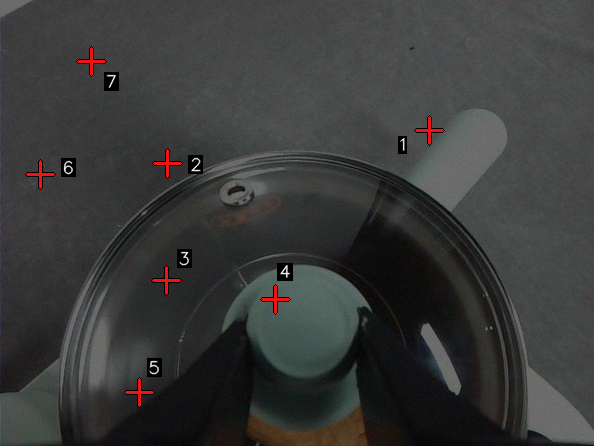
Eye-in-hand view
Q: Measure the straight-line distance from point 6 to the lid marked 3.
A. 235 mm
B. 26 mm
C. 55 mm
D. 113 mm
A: A
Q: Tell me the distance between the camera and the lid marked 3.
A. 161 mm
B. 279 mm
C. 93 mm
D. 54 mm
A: A
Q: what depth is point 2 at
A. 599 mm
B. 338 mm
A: B
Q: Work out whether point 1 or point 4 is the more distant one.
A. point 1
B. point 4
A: A
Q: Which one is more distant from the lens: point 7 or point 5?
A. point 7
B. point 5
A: A
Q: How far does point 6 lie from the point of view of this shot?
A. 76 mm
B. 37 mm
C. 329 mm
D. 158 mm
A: C
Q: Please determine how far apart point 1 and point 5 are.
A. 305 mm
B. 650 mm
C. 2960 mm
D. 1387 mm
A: A
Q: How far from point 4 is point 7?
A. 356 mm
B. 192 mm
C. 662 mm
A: A
